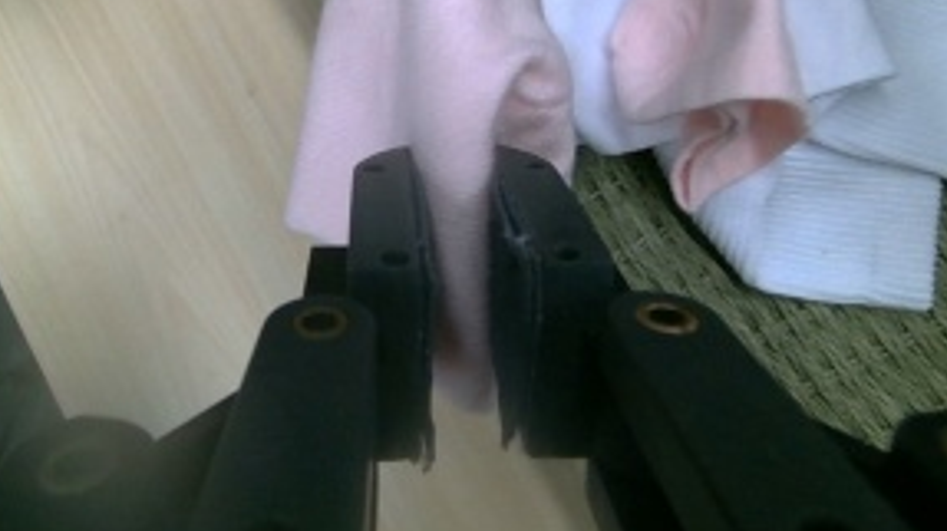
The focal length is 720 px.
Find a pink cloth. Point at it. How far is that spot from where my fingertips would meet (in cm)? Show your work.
Where the fingertips would meet: pixel (441, 219), depth ≈ 11.2 cm
Pink cloth: pixel (440, 77), depth ≈ 11.0 cm
Forward = object depth - fingertip depth = 11.0 - 11.2 = -0.2 cm
Right of the fingertips ≈ 0.0 cm
Down from the fingertips ≈ -2.2 cm
Total distance = √(forward² + right² + down²) = √((-0.2)² + 0.0² + (-2.2)²) = 2.2 cm
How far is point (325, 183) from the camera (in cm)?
14.4
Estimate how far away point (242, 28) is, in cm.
31.8
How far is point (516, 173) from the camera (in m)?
0.101
